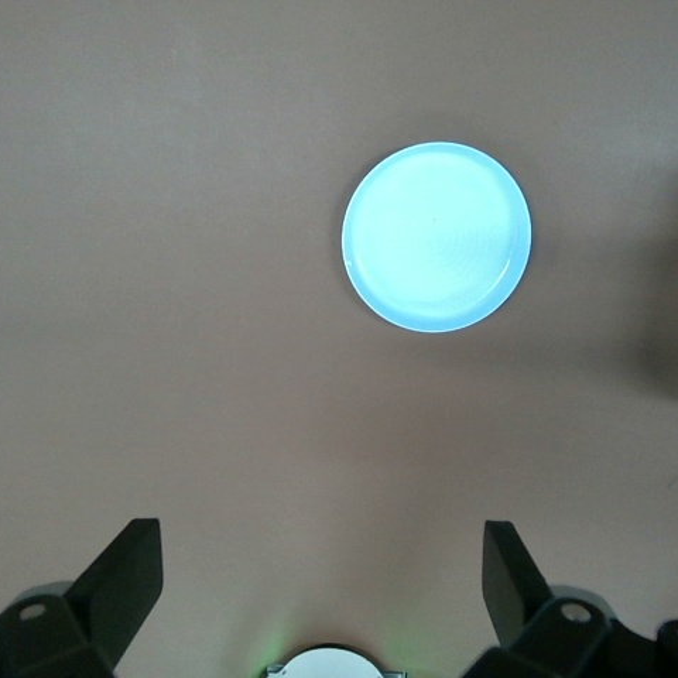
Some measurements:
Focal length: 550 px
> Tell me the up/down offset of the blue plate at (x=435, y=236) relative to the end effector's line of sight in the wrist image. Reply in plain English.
Should be 13.6cm up.
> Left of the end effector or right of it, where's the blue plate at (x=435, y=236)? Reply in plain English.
Right, judging by the image.
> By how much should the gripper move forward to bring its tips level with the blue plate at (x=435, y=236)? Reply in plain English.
39.9cm.
